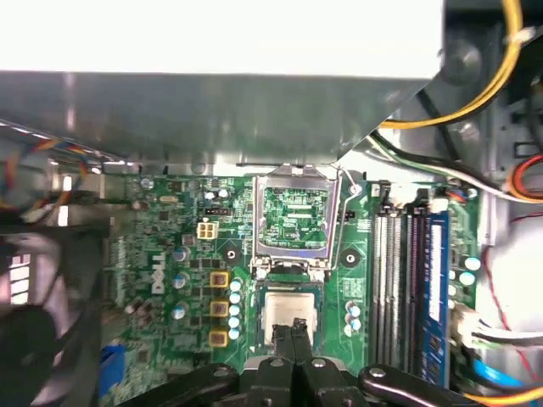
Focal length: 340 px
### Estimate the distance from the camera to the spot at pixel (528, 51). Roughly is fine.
197 millimeters

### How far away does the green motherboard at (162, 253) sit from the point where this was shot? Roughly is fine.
215 millimeters

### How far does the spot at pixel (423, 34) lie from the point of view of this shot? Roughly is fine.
71 millimeters

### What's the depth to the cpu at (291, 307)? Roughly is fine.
207 millimeters

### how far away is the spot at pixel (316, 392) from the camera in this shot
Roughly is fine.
88 millimeters

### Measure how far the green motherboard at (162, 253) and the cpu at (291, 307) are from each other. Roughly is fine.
89 millimeters

